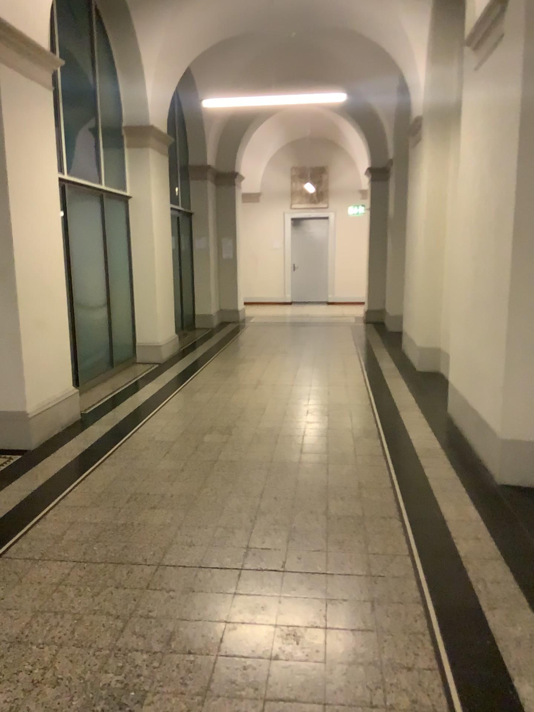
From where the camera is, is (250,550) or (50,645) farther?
(250,550)

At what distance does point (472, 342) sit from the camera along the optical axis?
422 centimetres

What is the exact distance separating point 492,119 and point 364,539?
274 centimetres

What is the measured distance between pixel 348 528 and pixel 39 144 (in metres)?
3.54

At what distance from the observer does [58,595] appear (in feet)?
8.40

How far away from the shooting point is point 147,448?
175 inches

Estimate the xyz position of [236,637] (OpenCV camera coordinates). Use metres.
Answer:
(-0.11, 1.11, 2.27)

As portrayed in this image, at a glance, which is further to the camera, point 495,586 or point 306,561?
point 306,561

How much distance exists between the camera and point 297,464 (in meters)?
4.06

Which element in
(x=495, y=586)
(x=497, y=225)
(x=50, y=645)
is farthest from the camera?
(x=497, y=225)

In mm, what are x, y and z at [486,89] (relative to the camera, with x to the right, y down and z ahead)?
(1459, -1712, 3898)

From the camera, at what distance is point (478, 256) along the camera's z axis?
4.11 metres

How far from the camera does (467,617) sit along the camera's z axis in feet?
7.75

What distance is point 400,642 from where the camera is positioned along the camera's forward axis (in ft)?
7.30

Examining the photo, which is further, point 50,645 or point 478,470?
point 478,470

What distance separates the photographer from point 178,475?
12.8ft

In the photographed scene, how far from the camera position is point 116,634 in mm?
2295

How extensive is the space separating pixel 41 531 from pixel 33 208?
2.47 metres

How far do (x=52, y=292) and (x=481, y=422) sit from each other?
3.41 m

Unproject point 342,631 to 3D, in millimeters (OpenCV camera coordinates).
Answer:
(297, 1101, 2295)

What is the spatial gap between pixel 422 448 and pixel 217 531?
6.08 ft

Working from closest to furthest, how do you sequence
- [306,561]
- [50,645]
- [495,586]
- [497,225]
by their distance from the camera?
[50,645]
[495,586]
[306,561]
[497,225]

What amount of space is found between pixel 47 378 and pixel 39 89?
2.24 metres
